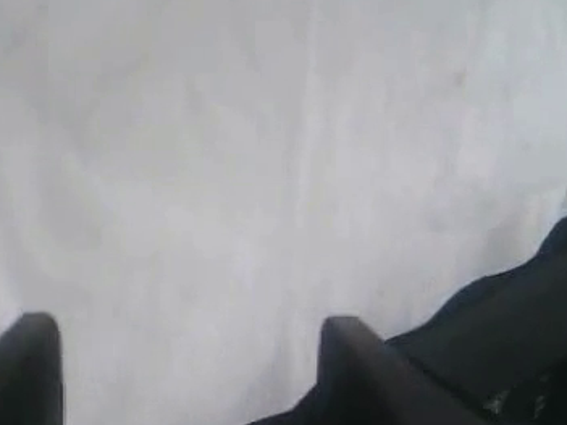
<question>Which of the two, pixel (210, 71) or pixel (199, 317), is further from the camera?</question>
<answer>Pixel (199, 317).</answer>
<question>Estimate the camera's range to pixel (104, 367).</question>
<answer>Approx. 17.2 cm.</answer>
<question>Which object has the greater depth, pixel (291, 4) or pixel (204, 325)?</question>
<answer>Pixel (204, 325).</answer>
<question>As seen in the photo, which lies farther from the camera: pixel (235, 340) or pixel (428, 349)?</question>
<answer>Pixel (428, 349).</answer>
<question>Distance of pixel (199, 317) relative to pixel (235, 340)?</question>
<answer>Approx. 1.9 cm.</answer>
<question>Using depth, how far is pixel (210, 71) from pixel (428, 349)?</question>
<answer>Approx. 35.5 cm.</answer>
